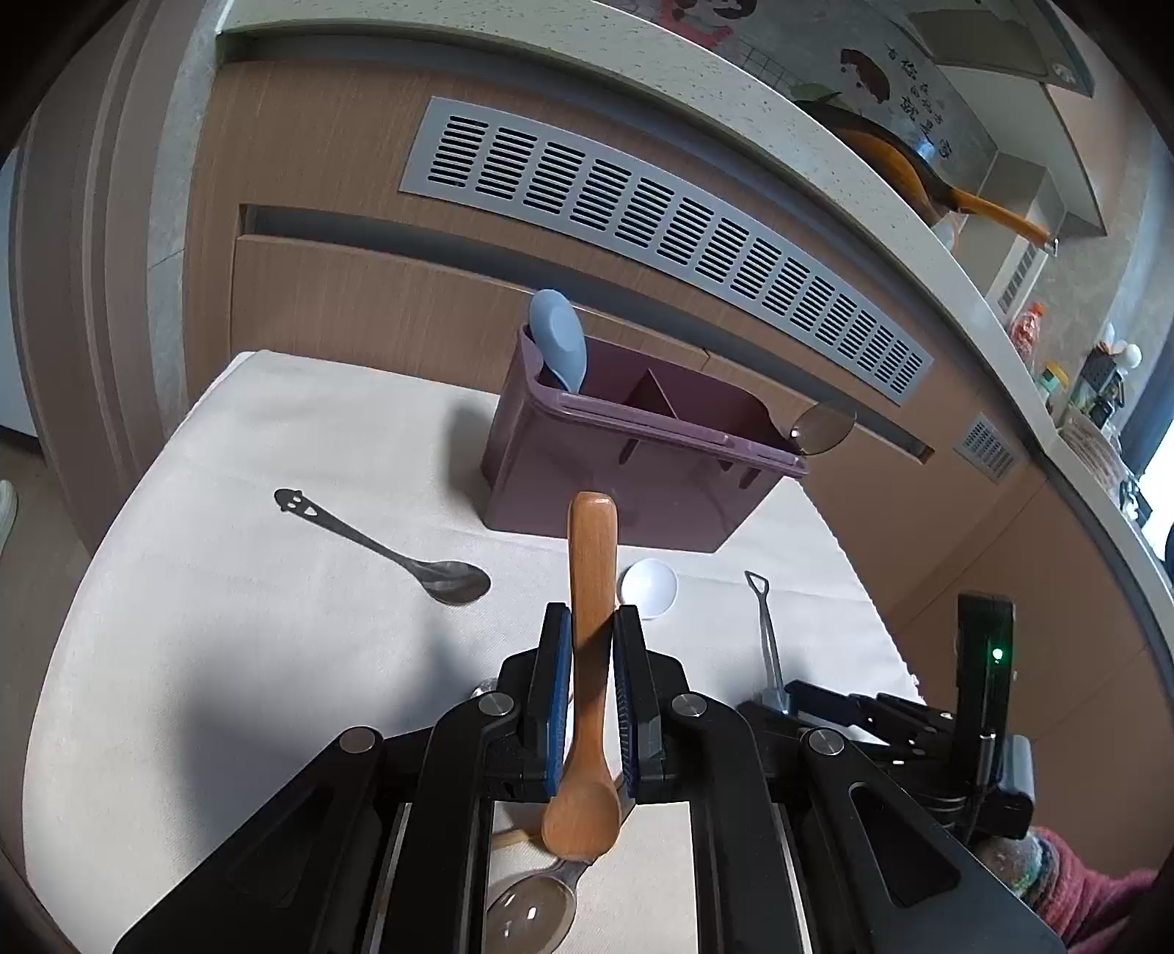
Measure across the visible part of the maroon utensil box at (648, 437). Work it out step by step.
Actual size ≈ 12.6 cm
Opposite edges: (632, 544), (660, 359)
Apparent size = √((660 − 632)² + (544 − 359)²) = 187 px
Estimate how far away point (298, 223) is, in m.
0.256
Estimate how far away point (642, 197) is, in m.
0.288
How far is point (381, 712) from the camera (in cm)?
16.2
